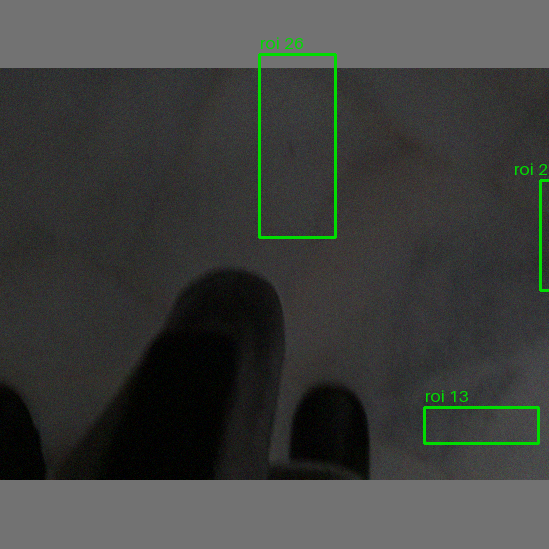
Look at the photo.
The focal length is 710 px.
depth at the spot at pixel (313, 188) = 0.661 m
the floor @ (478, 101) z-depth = 0.646 m
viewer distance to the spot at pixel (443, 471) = 0.637 m
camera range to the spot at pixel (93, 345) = 0.681 m
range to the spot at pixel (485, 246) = 0.640 m
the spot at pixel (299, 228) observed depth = 0.662 m
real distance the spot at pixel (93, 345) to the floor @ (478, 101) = 0.432 m
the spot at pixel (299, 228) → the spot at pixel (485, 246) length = 0.175 m
